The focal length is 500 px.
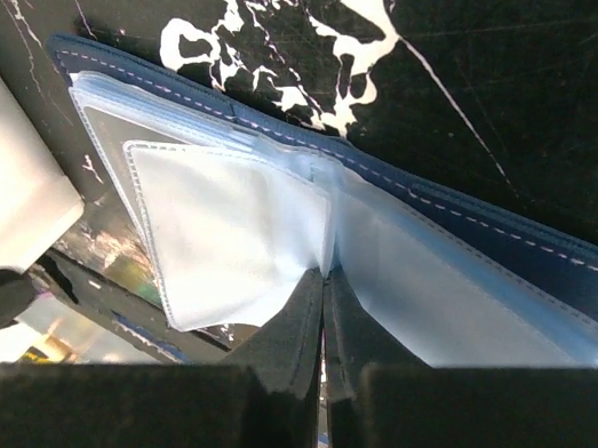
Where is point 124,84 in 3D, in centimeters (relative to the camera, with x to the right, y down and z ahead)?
(-4.4, -3.5, 12.6)

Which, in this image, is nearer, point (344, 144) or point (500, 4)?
point (500, 4)

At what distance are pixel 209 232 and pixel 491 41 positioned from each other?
0.337 feet

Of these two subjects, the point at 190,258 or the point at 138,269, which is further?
the point at 138,269

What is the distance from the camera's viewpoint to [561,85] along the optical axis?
71 mm

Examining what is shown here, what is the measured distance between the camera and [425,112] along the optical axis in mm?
88

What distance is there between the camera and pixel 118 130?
5.31 inches

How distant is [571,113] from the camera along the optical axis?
73 millimetres

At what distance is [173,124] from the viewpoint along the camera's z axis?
120mm

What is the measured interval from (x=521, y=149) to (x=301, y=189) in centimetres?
5.2

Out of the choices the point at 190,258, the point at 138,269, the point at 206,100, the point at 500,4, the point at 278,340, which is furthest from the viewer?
the point at 138,269

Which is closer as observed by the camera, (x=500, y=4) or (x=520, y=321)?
(x=500, y=4)

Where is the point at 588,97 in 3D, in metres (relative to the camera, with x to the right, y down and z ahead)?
(0.043, -0.019, 0.070)

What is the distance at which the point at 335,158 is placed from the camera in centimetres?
10.9

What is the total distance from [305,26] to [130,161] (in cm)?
7.8

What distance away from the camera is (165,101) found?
4.81 inches

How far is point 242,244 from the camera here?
149 millimetres

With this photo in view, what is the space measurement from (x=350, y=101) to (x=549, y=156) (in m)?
0.04

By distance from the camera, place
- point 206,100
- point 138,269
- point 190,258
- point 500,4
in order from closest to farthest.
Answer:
point 500,4
point 206,100
point 190,258
point 138,269

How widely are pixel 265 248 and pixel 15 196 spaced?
11.4 centimetres

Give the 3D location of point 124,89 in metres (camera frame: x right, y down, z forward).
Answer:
(-0.044, -0.034, 0.126)

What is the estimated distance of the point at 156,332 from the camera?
367mm

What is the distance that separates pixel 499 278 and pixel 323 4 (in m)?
0.07
